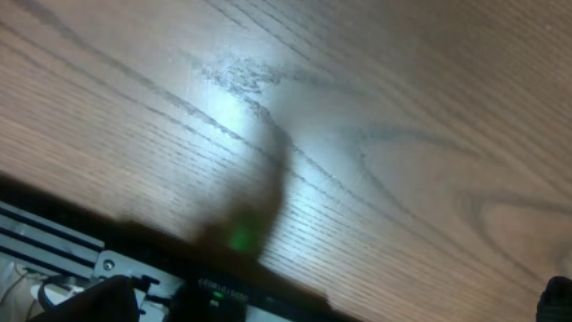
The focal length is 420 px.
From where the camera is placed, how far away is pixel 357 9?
269 millimetres

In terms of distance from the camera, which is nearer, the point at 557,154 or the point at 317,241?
the point at 557,154

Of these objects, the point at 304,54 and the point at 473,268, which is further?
the point at 473,268

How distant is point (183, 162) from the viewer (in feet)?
1.111

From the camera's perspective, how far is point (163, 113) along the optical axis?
1.050ft

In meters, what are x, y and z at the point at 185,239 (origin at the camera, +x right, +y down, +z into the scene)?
(-0.085, 0.068, 0.376)

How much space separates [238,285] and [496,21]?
0.968 feet

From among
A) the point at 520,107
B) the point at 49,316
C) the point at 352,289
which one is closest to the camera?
the point at 49,316

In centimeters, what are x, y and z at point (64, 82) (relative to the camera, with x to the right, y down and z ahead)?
(-15.7, -5.7, 31.7)

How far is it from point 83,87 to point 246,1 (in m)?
0.136

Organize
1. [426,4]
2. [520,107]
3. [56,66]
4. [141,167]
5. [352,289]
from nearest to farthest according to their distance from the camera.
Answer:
[426,4] < [520,107] < [56,66] < [141,167] < [352,289]

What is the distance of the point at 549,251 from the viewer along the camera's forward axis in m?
0.342

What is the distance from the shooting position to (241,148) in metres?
0.327

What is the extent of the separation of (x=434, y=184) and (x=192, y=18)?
8.49 inches

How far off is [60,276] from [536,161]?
407mm

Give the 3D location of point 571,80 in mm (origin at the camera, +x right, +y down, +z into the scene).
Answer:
(201, -57, 273)

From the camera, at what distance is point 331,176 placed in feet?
1.085

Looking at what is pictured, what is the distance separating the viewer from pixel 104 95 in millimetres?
319

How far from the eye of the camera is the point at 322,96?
0.300m

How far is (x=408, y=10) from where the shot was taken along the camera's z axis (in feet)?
0.871

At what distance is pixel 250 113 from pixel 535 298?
310 millimetres

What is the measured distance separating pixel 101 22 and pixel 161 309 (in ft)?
0.783

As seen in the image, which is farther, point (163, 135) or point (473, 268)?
point (473, 268)
